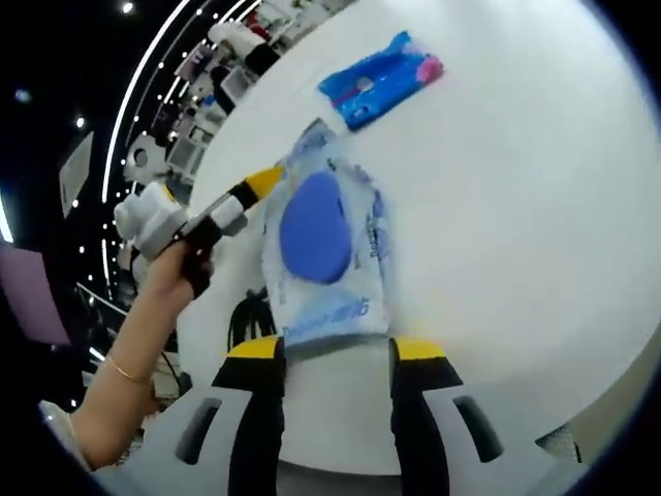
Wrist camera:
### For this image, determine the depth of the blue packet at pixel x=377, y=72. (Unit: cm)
approx. 18.5 centimeters

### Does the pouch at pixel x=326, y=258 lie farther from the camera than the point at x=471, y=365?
yes

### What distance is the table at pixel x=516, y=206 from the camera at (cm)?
approx. 9.7 centimeters

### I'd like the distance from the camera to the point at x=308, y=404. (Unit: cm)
approx. 15.1 centimeters

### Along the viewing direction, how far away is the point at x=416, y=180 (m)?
approx. 0.147 meters

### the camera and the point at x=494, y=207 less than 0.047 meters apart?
no

